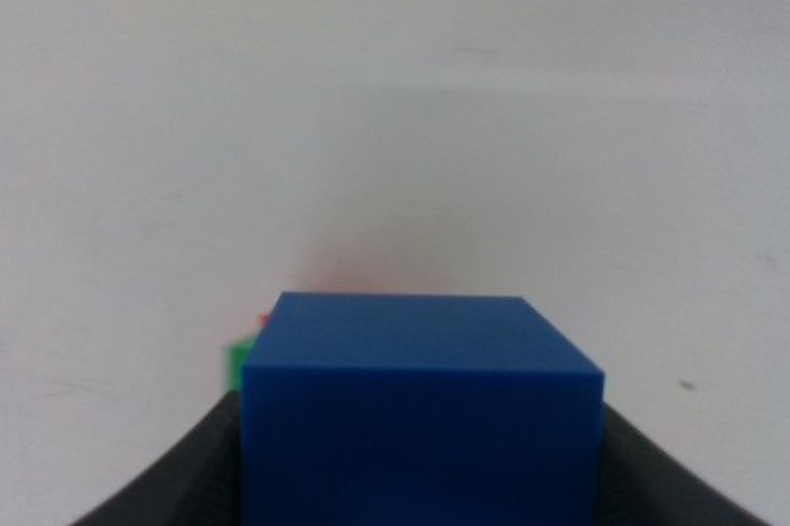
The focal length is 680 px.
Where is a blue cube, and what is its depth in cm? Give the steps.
Position in the image: (422, 396)
Edge pixels: (242, 413), (601, 413)
Size in the image = 601 − 242 = 359 px
Real size ≈ 5.4 cm
Depth = focal length × real size ÷ size in the image = 680 × 5.4 ÷ 359 = 10.2 cm
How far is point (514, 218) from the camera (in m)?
0.284
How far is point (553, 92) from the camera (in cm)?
28.2
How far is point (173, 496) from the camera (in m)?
0.082
